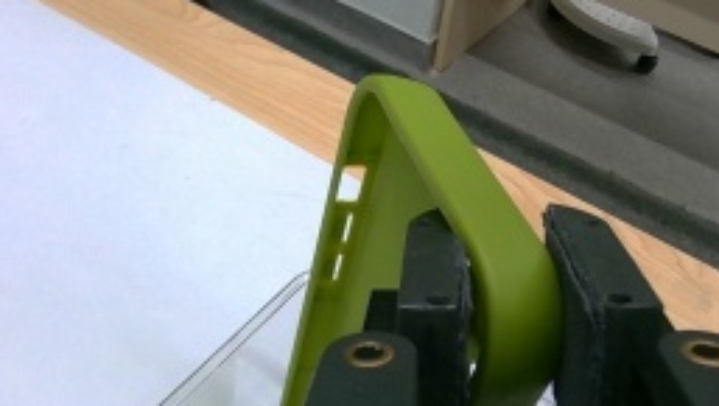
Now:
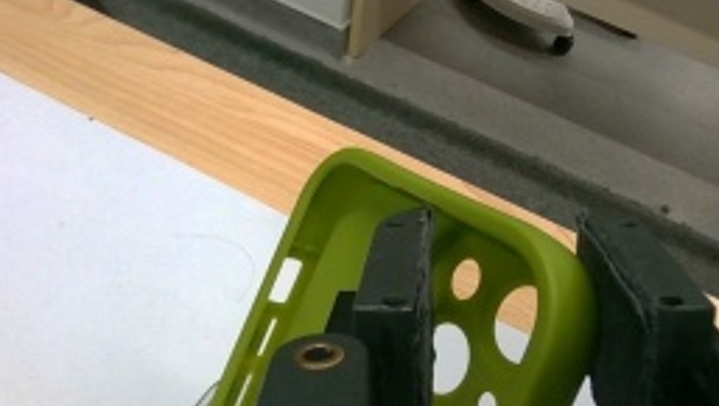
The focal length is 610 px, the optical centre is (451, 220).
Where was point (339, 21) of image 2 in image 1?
[427, 35]
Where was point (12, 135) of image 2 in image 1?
[153, 109]
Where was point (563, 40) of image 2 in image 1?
[647, 59]
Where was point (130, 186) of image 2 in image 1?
[240, 153]
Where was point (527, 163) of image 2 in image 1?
[602, 178]
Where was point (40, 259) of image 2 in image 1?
[170, 203]
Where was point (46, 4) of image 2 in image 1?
[180, 9]
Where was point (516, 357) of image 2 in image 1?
hidden
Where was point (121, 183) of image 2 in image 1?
[233, 150]
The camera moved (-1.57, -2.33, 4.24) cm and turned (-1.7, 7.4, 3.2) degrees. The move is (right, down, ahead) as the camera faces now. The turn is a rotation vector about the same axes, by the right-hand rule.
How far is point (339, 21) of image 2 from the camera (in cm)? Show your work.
Match in image 1: (427, 35)
Lens distortion: small
Corrected for the turn = (427, 35) rotated by (1.7, -7.4, -3.2) degrees = (336, 16)
Parallax in y = 16 - 21 = -5 px, too small to triangulate
Depth by eye: about 145.2 cm
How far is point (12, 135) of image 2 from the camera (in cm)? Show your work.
Match in image 1: (153, 109)
Lens distortion: small
Corrected for the turn = (153, 109) rotated by (1.7, -7.4, -3.2) degrees = (39, 101)
Parallax in y = 101 - 135 = -34 px
Pixels from centre = 101 - 220 = -119 px
Depth = (focal length * move down - pixels from centre * move ahead) / parallax = (610 * (-2.33) - (-119) * 4.24) / (-34) = (-1421.3 - (-504.56)) / (-34) = -916.74 / (-34) = 27.0 cm
